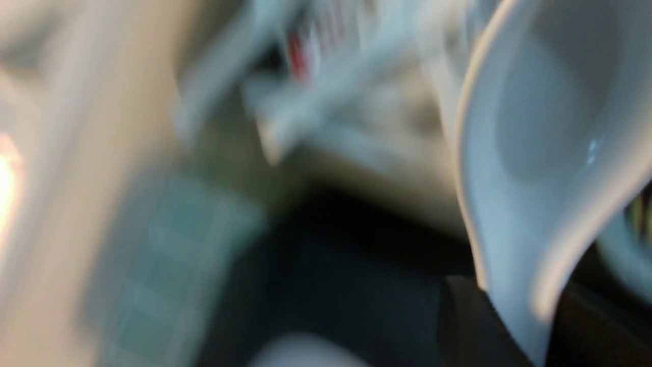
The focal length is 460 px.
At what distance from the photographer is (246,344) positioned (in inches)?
10.93

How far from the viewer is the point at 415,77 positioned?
255mm

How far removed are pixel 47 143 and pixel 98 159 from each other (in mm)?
33

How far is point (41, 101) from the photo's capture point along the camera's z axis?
0.243m

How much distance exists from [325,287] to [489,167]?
17.9 centimetres

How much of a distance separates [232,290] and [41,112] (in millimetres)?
143

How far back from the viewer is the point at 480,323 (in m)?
0.089

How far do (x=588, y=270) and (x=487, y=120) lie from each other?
0.181 meters

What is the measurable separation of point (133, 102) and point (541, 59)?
0.844 ft

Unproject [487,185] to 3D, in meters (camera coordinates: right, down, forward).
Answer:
(0.036, -0.002, 0.110)

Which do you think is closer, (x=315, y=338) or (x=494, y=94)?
(x=494, y=94)

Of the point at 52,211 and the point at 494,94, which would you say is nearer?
the point at 494,94

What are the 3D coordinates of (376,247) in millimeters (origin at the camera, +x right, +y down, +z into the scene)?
(24, 33, 270)

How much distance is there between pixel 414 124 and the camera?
262 millimetres

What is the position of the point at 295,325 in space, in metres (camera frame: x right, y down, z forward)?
(-0.024, 0.079, 0.274)

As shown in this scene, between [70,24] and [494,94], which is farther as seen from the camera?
[70,24]

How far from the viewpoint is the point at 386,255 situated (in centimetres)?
26.8

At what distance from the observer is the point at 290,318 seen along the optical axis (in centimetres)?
27.6

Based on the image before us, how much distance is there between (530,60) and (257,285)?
0.221 metres

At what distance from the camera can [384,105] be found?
0.263 m

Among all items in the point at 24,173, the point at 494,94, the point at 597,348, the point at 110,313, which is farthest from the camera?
the point at 110,313

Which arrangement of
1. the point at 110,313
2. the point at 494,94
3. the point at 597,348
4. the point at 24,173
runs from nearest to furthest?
the point at 597,348 → the point at 494,94 → the point at 24,173 → the point at 110,313

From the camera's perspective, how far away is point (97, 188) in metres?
0.285
